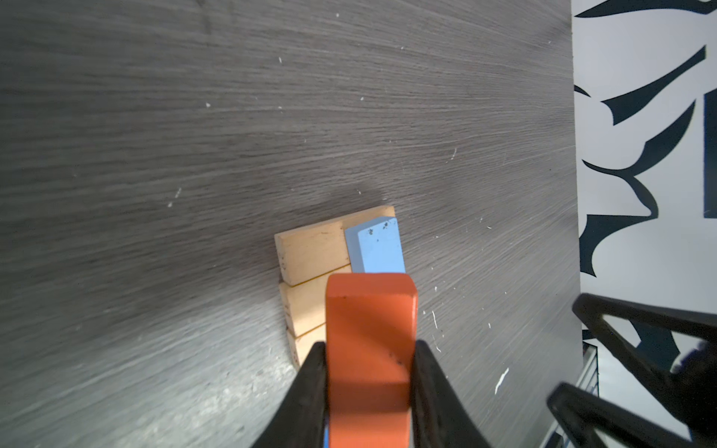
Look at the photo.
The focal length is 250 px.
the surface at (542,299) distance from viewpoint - 349 millimeters
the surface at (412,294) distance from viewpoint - 76 millimeters
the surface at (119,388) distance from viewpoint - 100 millimeters
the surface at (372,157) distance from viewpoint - 172 millimeters
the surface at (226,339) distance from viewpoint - 122 millimeters
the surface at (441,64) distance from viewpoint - 212 millimeters
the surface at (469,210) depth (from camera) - 240 millimeters
